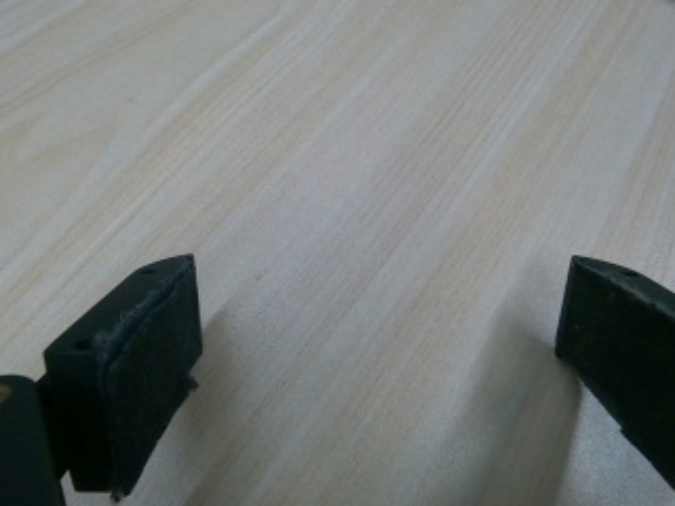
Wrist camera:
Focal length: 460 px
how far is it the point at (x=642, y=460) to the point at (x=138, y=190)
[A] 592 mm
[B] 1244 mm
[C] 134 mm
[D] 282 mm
C
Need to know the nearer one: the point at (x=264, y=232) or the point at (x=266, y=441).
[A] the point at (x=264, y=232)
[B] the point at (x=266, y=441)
B
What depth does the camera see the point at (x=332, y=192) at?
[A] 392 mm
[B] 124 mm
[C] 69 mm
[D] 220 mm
B
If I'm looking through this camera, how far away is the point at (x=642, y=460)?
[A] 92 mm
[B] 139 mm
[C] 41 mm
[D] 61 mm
A
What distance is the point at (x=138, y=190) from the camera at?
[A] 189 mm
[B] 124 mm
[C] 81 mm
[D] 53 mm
B
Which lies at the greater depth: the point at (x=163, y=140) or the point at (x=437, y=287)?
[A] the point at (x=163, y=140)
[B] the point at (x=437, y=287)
A
